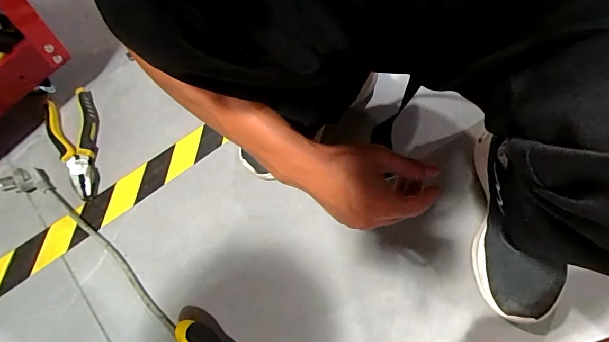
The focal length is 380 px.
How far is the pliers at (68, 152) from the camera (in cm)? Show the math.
Opposite edges: (51, 99), (84, 201)
True size parallel to the image plane ≈ 15.7 cm
Size in the image = √((84 - 51)² + (201 - 99)²) = 107 px
Distance from the camera = focal length × true size / size in the image = 380 × 15.7 / 107 = 55.8 cm
